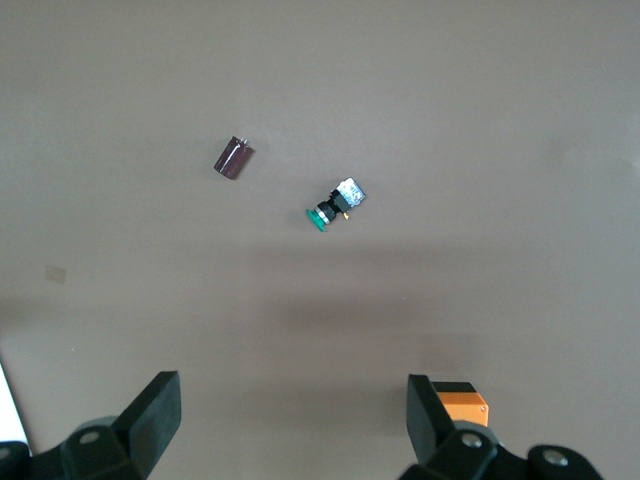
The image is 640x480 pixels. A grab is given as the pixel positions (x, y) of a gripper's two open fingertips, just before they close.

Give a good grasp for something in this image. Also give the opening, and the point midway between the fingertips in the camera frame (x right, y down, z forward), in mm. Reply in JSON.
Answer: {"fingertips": [[219, 148], [251, 168]], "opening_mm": 51, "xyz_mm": [-119, -113, 528]}

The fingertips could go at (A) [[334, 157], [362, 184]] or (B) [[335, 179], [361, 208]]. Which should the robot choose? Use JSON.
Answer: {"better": "B", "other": "finger_hits_object"}

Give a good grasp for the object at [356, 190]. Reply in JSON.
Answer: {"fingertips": [[323, 188], [350, 223]]}

